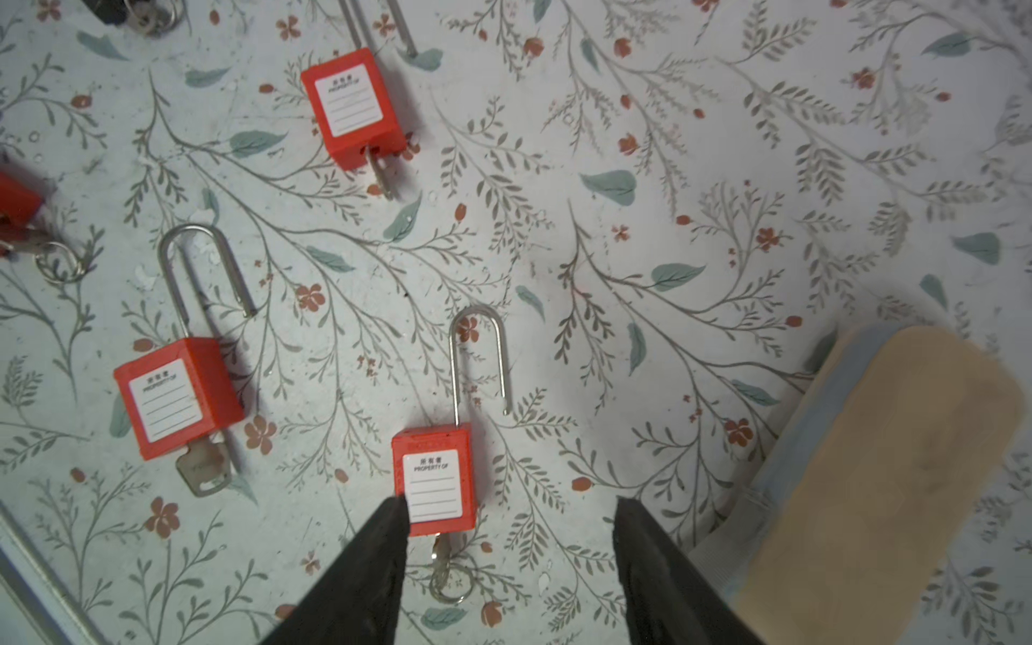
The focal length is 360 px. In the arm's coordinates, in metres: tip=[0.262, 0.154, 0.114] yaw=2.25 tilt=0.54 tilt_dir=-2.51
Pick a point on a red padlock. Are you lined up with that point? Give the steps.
Red padlock: pixel (436, 480)
Going straight down, the gripper lands at: (503, 423)
Offset right in the image: about -0.033 m
Offset up in the image: about -0.021 m
Image right, in the arm's axes = (cos(yaw), sin(yaw)) = (cos(2.25), sin(2.25)) = (-0.628, 0.778)
Image up, in the arm's axes = (-sin(yaw), cos(yaw)) = (-0.778, -0.628)
Move = offset right * image right + offset up * image up = -0.033 * (-0.628, 0.778) + (-0.021) * (-0.778, -0.628) = (0.037, -0.012) m
Goal = tip + move = (0.262, 0.154) + (0.037, -0.012) = (0.299, 0.142) m
Distance to move = sqrt(0.037^2 + (-0.012)^2) = 0.039 m
Lined up (within 0.02 m)? 0.039 >= 0.02, so no
